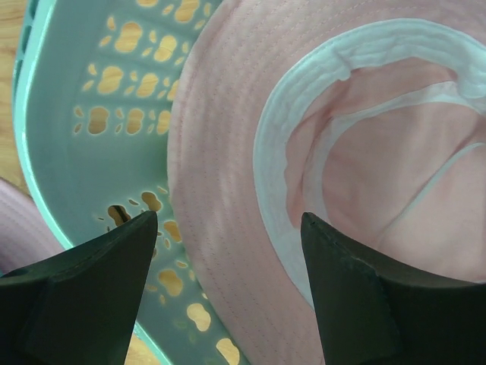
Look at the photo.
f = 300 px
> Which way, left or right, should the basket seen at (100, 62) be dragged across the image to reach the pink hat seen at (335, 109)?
Right
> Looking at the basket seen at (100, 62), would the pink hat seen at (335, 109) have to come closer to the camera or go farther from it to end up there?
Closer
